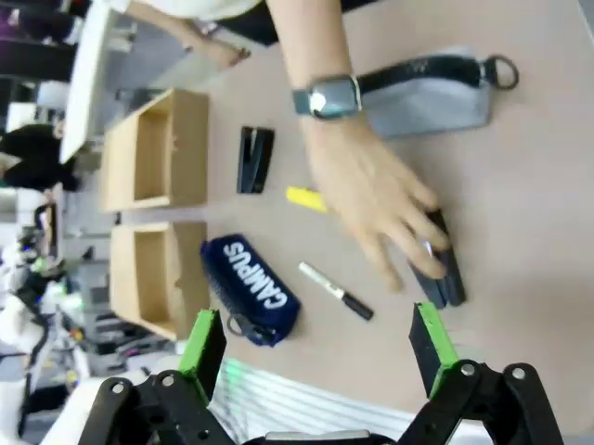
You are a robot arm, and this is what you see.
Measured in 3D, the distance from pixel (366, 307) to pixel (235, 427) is 688 mm.
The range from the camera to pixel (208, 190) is 683 mm.
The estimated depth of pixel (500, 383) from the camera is 85 mm.
